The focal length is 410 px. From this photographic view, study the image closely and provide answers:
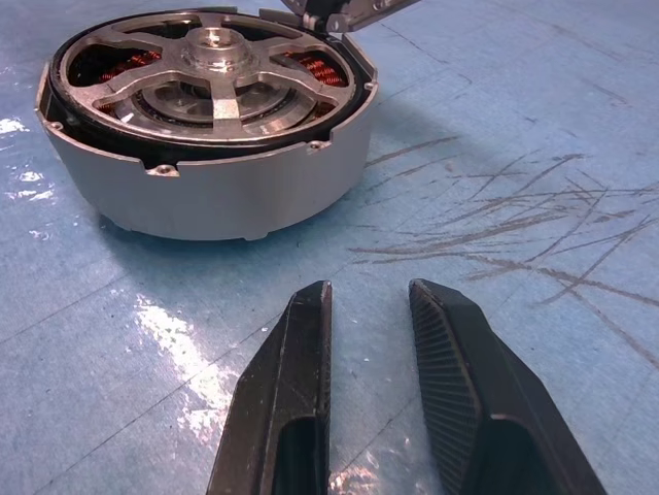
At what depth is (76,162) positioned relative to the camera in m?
0.098

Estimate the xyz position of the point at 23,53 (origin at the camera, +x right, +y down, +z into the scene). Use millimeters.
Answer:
(-142, -93, 190)

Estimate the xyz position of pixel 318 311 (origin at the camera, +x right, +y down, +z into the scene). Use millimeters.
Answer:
(-1, 13, 83)

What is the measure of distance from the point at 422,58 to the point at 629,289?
14.4cm

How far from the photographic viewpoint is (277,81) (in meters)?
0.111

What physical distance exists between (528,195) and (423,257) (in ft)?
0.165

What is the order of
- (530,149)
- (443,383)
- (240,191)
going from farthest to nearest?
(530,149) > (240,191) > (443,383)

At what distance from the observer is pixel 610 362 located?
10.1 cm

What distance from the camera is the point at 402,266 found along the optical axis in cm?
11.8

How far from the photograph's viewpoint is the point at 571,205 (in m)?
0.138

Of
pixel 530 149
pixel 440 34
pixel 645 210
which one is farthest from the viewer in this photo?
pixel 440 34

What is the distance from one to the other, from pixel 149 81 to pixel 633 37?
0.872ft

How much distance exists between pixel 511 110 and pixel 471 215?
73 mm

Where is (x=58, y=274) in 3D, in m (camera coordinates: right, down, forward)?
(-0.074, 0.007, 0.112)

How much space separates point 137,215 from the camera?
10.2 centimetres

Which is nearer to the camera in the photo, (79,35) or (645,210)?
(79,35)

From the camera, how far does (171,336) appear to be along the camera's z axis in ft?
0.332

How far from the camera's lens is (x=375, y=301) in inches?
4.34

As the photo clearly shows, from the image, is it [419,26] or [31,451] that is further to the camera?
[419,26]

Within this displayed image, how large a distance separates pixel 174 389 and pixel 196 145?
56mm

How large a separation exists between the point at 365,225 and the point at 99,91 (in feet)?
0.267

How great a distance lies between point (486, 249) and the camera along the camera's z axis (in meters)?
0.124
